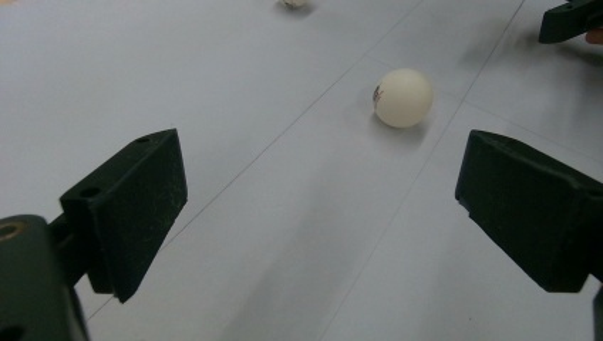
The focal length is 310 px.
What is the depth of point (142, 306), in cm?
14.2
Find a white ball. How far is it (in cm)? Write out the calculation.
Position in the image: (403, 95)
Edges: (381, 119), (424, 76)
Size in pixels = √((424 − 381)² + (119 − 76)²) = 61 px
Real size ≈ 3.9 cm
Distance = focal length × real size ÷ size in pixels = 310 × 3.9 ÷ 61 = 19.8 cm
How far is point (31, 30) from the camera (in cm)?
26.4
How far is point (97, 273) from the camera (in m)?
0.067
